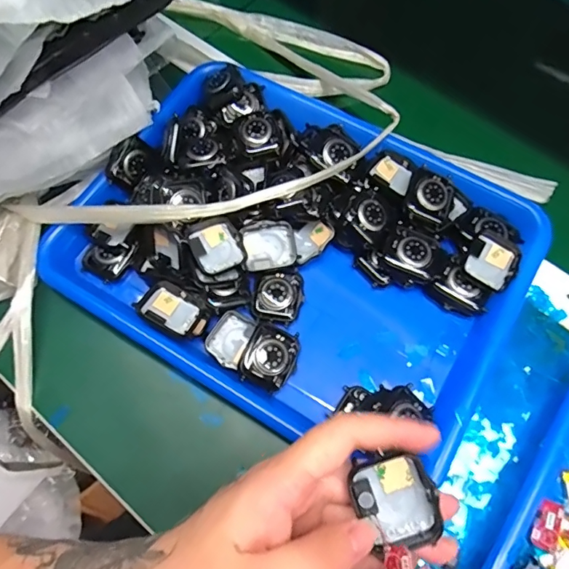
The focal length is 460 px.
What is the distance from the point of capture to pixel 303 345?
348 mm

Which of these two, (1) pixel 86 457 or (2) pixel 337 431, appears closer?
(2) pixel 337 431

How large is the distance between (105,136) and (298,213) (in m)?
0.159

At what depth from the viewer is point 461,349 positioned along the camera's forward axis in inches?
13.53

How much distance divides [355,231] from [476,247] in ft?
0.298

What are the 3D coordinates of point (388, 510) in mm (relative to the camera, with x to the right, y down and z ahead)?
(50, 109, 224)

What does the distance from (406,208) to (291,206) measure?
0.288ft

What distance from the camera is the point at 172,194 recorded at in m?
0.352

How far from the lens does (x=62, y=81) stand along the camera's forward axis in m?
0.311

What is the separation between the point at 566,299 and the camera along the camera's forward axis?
0.361 m

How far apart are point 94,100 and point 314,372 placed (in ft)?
0.836

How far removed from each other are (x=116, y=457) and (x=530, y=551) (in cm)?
27.6

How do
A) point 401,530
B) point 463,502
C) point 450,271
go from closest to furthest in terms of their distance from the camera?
point 401,530 < point 463,502 < point 450,271

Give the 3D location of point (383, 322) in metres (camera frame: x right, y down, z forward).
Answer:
(0.076, 0.029, 0.352)

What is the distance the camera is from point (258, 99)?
394 millimetres

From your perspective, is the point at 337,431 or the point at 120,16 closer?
the point at 337,431

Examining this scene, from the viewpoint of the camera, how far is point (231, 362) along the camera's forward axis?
33.4 centimetres

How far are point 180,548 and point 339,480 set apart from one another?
3.09 inches

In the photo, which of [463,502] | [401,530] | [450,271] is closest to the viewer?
[401,530]

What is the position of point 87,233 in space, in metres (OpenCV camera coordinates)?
(-0.156, -0.041, 0.366)

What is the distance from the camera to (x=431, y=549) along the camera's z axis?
0.718 feet

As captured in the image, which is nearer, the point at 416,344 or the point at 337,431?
the point at 337,431

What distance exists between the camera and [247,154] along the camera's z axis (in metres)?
0.379
